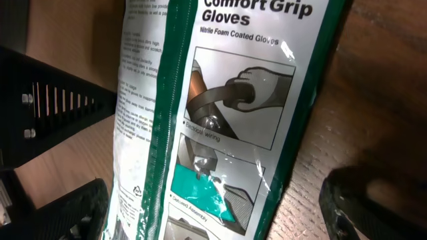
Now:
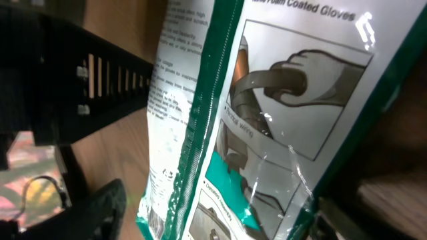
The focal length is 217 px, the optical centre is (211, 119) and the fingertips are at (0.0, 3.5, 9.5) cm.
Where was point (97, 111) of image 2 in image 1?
[44, 133]
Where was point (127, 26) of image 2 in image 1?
[75, 49]
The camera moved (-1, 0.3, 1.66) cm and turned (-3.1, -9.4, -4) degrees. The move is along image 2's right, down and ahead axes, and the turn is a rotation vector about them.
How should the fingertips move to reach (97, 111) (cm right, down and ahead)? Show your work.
In image 1: (44, 133)
Lens distortion: small
Without the rotation = (44, 133) rotated by (3.1, 9.4, 4) degrees = (95, 111)
Shift in x = 95 − 97 = -2 px, too small to triangulate
Estimated depth ≈ 12.9 cm
Right of the camera = (x − centre x) × depth ÷ focal length = (97 − 211) × 12.9 ÷ 217 = -6.8 cm
Down from the camera = (y − centre y) × depth ÷ focal length = (111 − 119) × 12.9 ÷ 217 = -0.5 cm
Offset = (right, down, depth) − fingertips = (-6.8, -0.5, 12.9) − (0.0, 3.5, 9.5) = (-6.8, -4.0, 3.4) cm
Between the fingers? no
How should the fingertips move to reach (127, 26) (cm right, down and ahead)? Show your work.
In image 1: (75, 49)
Lens distortion: small
Without the rotation = (75, 49) rotated by (3.1, 9.4, 4) degrees = (123, 34)
Shift in y = 34 − 26 = 8 px, too small to triangulate
Estimated depth ≈ 20.2 cm
Right of the camera = (x − centre x) × depth ÷ focal length = (127 − 211) × 20.2 ÷ 217 = -7.8 cm
Down from the camera = (y − centre y) × depth ÷ focal length = (26 − 119) × 20.2 ÷ 217 = -8.7 cm
Offset = (right, down, depth) − fingertips = (-7.8, -8.7, 20.2) − (0.0, 3.5, 9.5) = (-7.8, -12.2, 10.7) cm
Between the fingers? no
